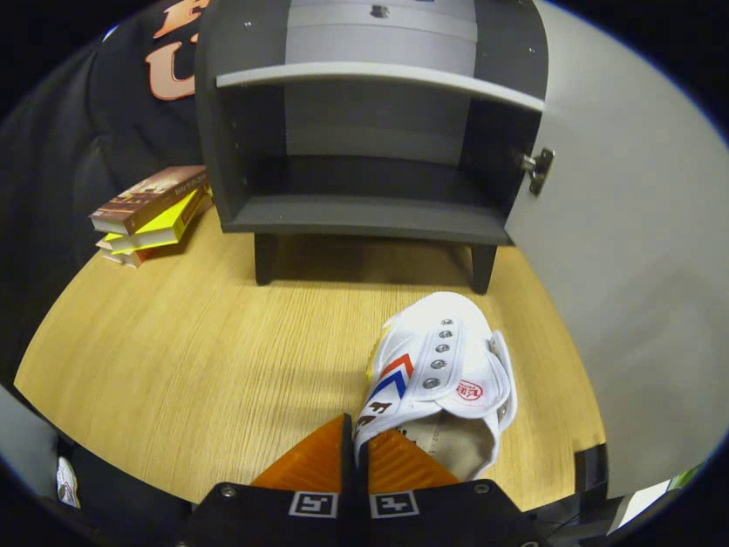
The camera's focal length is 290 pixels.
Operator: How far does the point at 429,188 lie from the point of view of this shot in centimeters? Number only.
Robot: 38.6
Operator: Given the point at 434,213 and the point at 321,268, return the one closer to the camera.
Robot: point at 434,213
Operator: Tell me which of the point at 153,444 and the point at 207,300 sits nearer to the lens.
Robot: point at 153,444
Operator: Camera distance of the point at 462,284 in centimeters? Number only.
Robot: 38.8
Operator: From the camera, how far is the point at 535,190 in centimeters? Number only.
Robot: 23.6
Operator: how far is it the point at 321,268 to the point at 207,300
Measure in centimeters. Number only.
Robot: 16.9
